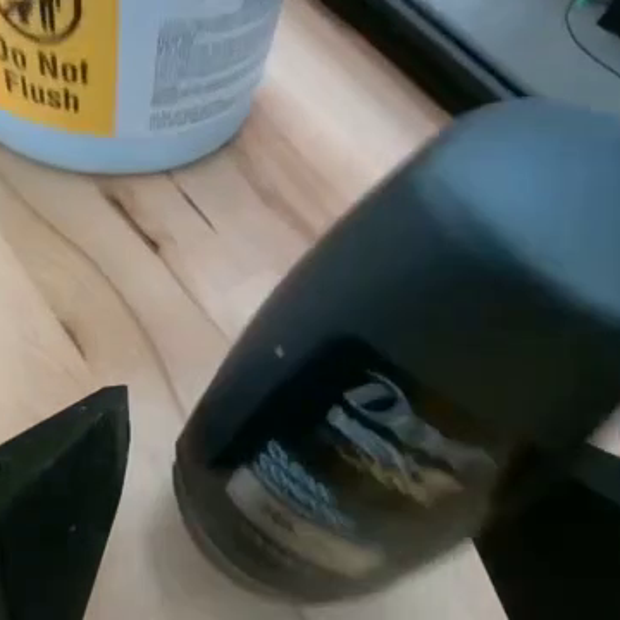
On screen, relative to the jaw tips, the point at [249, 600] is lower.
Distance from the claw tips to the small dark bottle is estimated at 5.6 centimetres.
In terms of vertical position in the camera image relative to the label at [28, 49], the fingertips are further down.
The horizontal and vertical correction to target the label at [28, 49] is 6.2 centimetres to the left and 6.9 centimetres up.
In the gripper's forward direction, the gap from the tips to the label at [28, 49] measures 5.9 centimetres.
